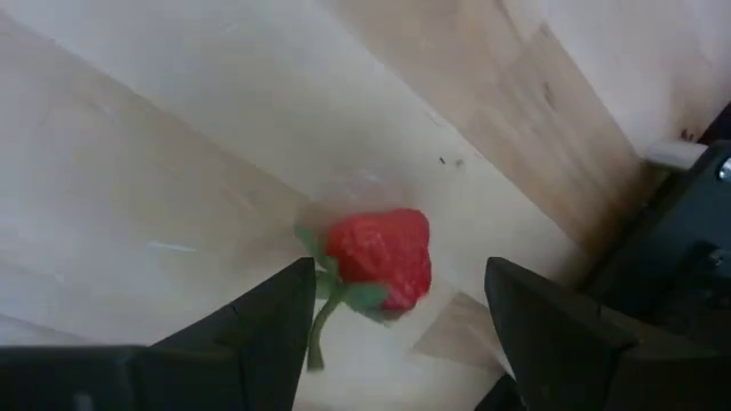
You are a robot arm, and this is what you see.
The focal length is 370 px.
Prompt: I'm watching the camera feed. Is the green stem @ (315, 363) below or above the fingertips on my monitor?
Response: below

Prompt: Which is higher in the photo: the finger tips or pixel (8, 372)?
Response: the finger tips

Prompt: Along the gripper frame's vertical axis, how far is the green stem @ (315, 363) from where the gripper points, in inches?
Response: down 1.8

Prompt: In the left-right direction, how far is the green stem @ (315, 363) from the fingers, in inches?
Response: left 1.2

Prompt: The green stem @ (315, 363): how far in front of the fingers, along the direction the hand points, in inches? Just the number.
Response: 0.4

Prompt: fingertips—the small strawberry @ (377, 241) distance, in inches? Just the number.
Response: 0.5

